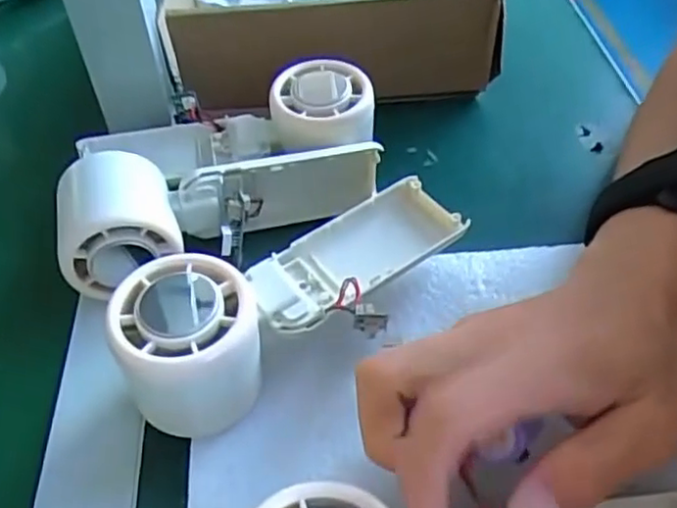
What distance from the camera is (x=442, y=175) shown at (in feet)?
1.288

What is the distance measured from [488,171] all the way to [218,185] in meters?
0.165

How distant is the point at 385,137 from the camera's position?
0.406 m

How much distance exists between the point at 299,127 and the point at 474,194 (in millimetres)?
110

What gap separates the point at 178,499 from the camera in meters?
0.264

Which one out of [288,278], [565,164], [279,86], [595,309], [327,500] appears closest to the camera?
[327,500]

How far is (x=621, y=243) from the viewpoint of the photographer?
26.4cm

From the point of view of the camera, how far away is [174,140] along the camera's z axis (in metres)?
0.375

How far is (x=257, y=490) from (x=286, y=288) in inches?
3.26

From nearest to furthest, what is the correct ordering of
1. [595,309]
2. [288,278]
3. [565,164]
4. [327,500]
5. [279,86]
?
[327,500] → [595,309] → [288,278] → [279,86] → [565,164]

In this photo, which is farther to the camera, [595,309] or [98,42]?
[98,42]

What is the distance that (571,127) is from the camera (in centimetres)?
41.5

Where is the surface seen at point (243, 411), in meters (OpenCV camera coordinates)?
(-0.039, 0.065, 0.271)

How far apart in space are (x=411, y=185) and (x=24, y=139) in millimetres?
433

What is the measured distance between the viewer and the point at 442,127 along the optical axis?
1.358ft

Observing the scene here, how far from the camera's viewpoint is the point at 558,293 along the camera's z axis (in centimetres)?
24.3

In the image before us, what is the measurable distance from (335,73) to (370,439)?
22.4cm

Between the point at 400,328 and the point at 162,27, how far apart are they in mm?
225

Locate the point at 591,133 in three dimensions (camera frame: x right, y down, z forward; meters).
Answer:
(0.157, -0.074, 0.410)

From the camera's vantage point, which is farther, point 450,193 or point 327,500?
point 450,193

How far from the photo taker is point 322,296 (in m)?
0.290

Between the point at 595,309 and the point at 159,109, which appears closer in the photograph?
the point at 595,309

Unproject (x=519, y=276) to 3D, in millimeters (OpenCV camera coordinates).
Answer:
(89, 11, 325)
